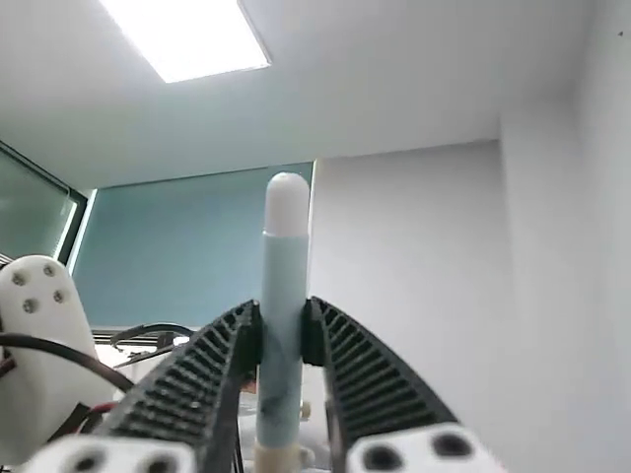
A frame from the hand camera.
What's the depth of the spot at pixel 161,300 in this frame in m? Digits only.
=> 2.18
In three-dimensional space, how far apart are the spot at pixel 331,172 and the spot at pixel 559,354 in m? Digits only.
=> 1.12
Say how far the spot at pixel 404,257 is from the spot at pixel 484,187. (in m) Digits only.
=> 0.41
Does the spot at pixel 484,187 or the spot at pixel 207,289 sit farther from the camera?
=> spot at pixel 207,289
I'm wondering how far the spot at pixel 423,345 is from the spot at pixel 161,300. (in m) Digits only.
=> 1.27
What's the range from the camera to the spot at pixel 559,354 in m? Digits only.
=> 1.35
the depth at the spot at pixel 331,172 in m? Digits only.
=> 2.01
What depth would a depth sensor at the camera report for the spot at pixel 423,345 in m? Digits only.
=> 1.58
